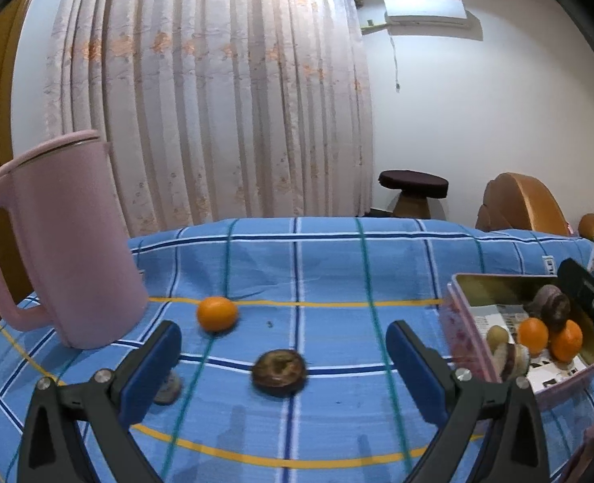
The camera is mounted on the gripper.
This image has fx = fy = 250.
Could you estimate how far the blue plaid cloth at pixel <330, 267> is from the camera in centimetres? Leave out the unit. 26.5
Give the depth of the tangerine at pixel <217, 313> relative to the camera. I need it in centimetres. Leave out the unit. 21.3
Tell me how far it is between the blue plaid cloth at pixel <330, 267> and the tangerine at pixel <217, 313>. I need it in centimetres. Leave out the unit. 12.7
